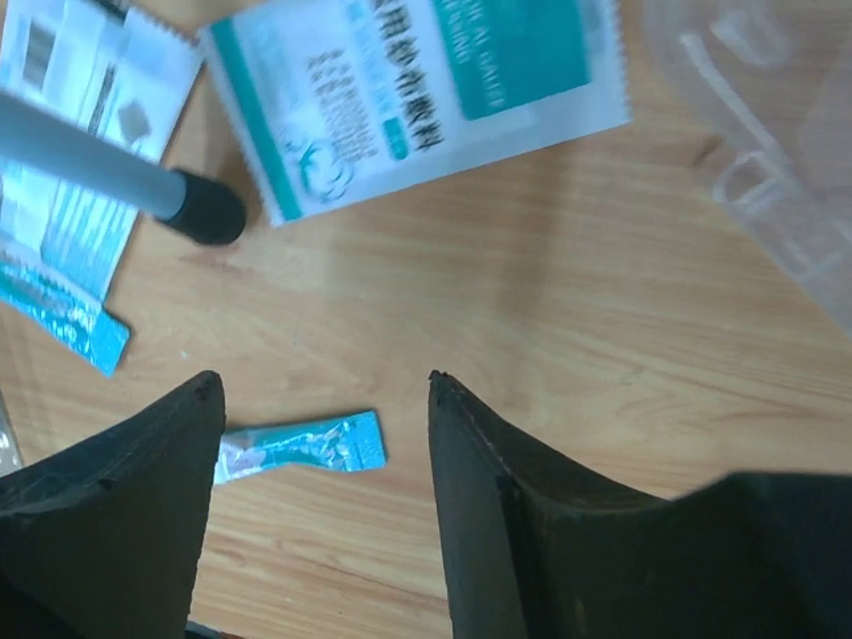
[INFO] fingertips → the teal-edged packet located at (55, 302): 4.8 inches
